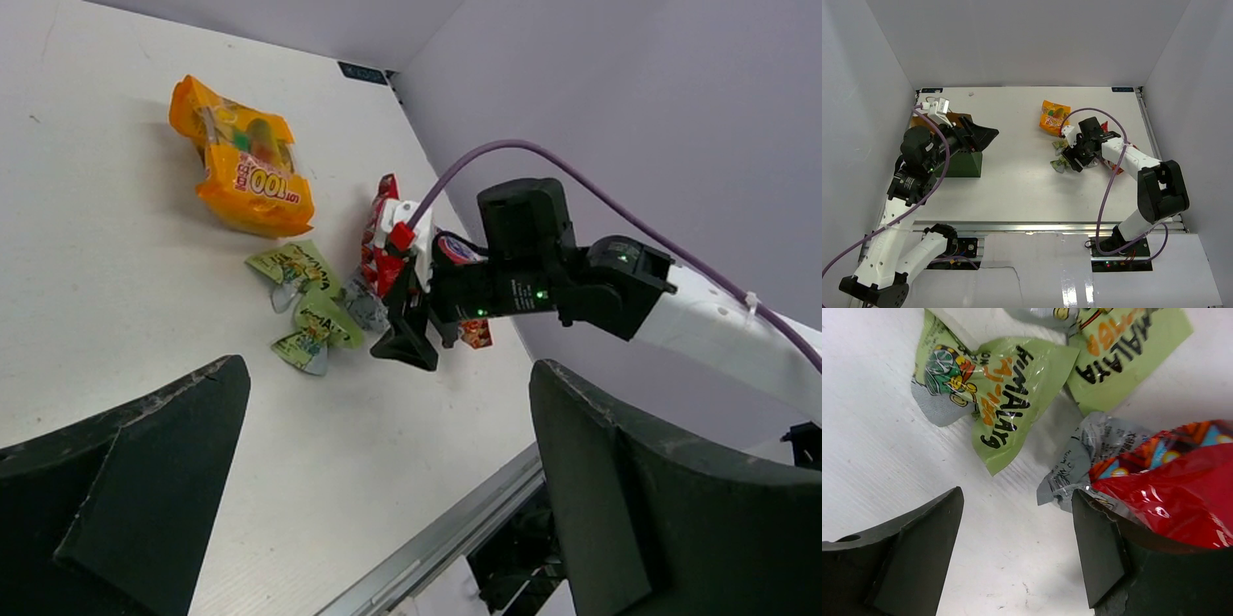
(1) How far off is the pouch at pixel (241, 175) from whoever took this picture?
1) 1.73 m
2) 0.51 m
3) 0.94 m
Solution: 2
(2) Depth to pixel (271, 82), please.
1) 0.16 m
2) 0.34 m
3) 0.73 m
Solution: 3
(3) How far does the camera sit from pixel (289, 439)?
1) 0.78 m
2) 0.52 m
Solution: 2
